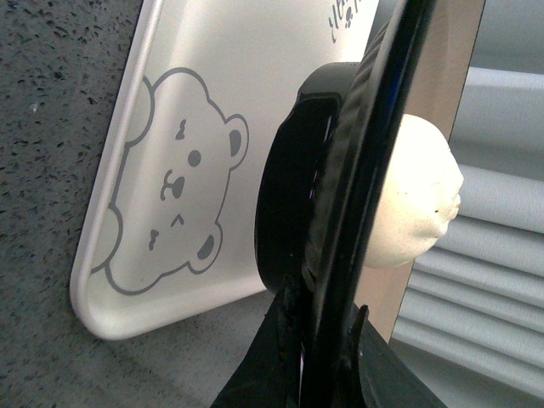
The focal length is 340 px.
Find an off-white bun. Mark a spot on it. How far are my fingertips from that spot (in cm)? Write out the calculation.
Where the fingertips would meet: pixel (298, 284), depth ~ 10.0 cm
Off-white bun: pixel (420, 200), depth ~ 11.1 cm
Ahead = object depth - fingertip depth = 11.1 - 10.0 = 1.1 cm
Right of the fingertips ~ 4.1 cm
Down from the fingertips ~ -2.5 cm
Total distance = sqrt(ahead**2 + right**2 + down**2) = sqrt(1.1**2 + 4.1**2 + (-2.5)**2) = 4.9 cm
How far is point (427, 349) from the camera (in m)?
0.359
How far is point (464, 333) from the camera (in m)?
0.342
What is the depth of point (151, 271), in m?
0.167
